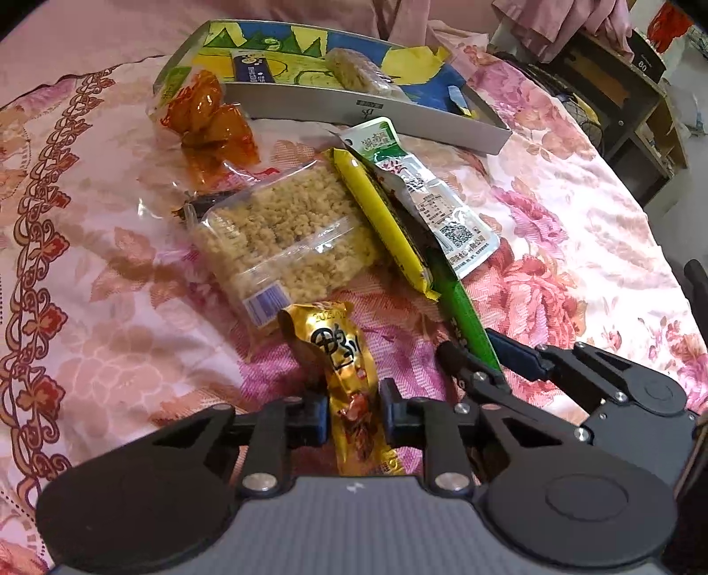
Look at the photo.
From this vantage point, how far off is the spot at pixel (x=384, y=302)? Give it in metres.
0.193

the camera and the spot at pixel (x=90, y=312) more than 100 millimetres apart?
Yep

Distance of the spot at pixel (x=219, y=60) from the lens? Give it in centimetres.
27.7

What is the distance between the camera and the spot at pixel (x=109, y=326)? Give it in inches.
5.1

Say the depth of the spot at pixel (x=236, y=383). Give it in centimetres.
13.9

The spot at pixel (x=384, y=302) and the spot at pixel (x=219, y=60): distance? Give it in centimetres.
34.6

